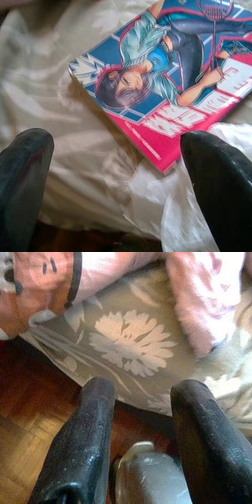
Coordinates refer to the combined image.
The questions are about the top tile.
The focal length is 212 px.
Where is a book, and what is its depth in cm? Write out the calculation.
Position in the image: (179, 84)
Opposite edges: (133, 19), (225, 114)
Apparent size = √((225 − 133)² + (114 − 19)²) = 132 px
Physical size ≈ 15.2 cm
Distance = focal length × physical size / apparent size = 212 × 15.2 / 132 = 24.4 cm
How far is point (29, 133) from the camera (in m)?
0.086
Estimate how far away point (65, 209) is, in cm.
24.5
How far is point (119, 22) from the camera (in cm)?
25.6
